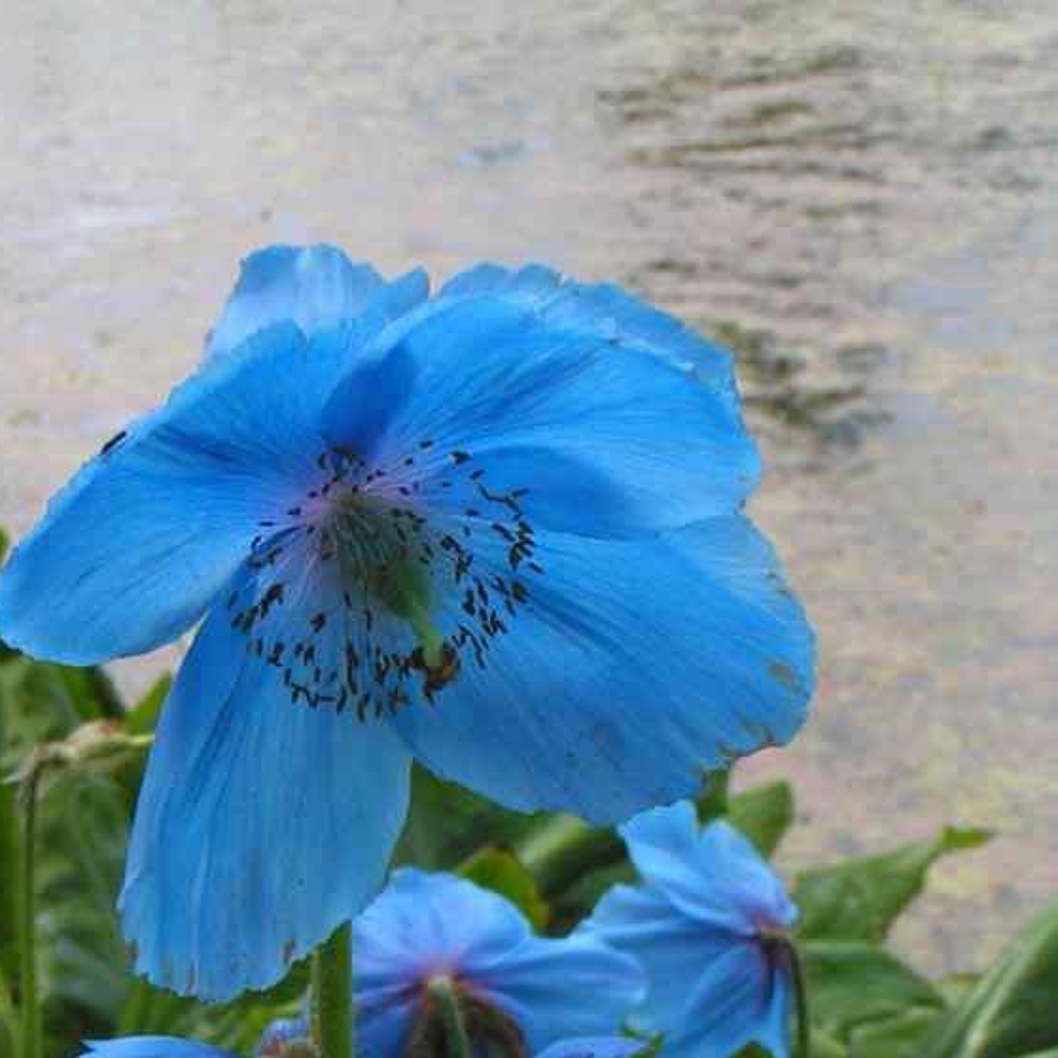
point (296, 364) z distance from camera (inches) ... 16.4
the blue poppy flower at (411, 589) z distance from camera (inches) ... 17.4
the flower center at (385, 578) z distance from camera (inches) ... 17.6
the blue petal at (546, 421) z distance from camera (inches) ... 16.7
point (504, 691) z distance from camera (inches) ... 17.6
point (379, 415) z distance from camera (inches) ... 16.9
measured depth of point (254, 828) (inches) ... 17.2
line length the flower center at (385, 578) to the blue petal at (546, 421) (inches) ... 1.4
